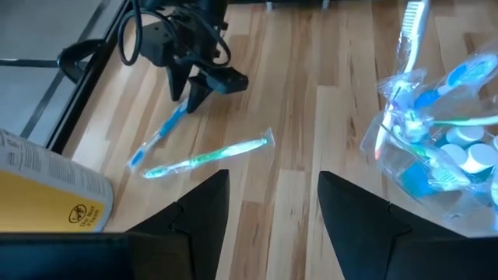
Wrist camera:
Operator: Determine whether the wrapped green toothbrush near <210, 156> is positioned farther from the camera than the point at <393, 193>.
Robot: yes
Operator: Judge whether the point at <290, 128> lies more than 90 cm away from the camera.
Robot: no
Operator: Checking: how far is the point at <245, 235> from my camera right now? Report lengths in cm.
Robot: I'd estimate 31.9 cm.
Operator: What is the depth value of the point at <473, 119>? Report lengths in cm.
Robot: 21.7 cm or so.
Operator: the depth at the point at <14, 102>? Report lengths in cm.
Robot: It's 175.6 cm away.
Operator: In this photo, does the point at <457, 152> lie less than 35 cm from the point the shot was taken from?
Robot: yes
